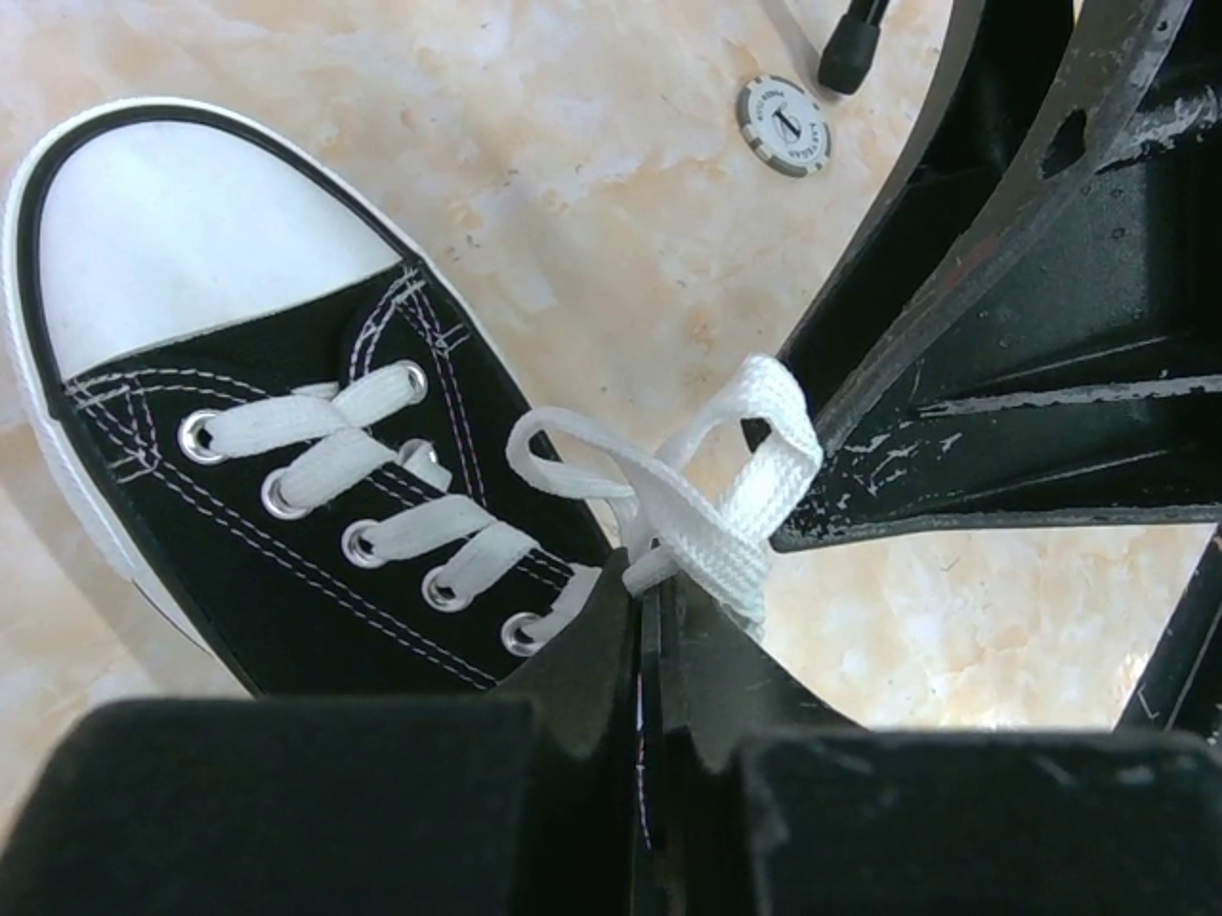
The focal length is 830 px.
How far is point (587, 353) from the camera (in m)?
0.237
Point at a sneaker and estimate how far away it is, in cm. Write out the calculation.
Location: (273, 395)
Edges: (89, 530), (451, 289)
Span in the image = sqrt((451 - 89)^2 + (530 - 289)^2) = 435 px
Actual span: about 8.7 cm
Distance from the camera = focal length * actual span / span in the image = 830 * 8.7 / 435 = 16.6 cm
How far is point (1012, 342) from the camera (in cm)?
13.2
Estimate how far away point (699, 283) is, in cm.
26.3
